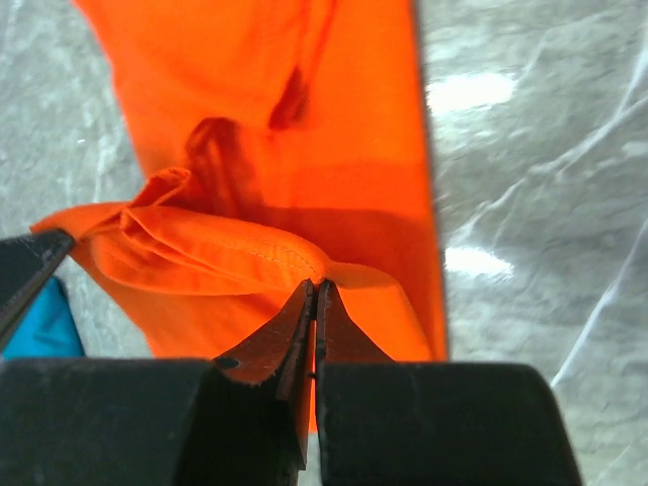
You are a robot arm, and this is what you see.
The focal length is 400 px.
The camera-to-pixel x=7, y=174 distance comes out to 44.2cm.
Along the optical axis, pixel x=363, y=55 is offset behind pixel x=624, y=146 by 3.5cm.
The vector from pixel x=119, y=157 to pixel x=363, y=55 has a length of 22.7cm.
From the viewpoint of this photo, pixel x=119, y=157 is 30.9cm away.
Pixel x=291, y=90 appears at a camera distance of 19.1cm.
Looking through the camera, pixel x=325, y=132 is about 19.3cm away.
